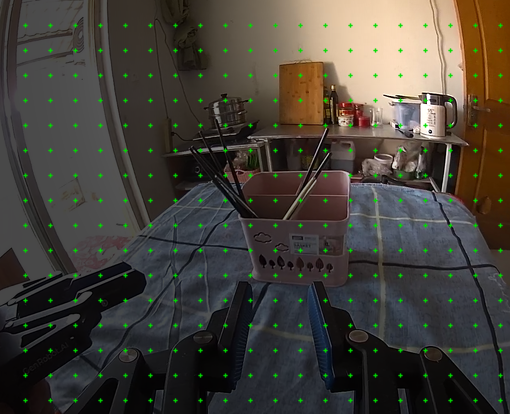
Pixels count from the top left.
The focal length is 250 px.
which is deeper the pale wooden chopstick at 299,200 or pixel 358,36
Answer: Pixel 358,36
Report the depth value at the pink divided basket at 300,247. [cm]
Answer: 33.0 cm
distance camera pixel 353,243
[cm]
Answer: 41.3 cm
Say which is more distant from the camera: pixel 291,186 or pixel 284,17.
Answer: Pixel 284,17
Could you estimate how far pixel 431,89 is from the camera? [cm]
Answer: 120.7 cm
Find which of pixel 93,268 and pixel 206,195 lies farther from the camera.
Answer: Pixel 93,268
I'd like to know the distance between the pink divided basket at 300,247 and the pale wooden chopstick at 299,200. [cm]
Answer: 7.7 cm
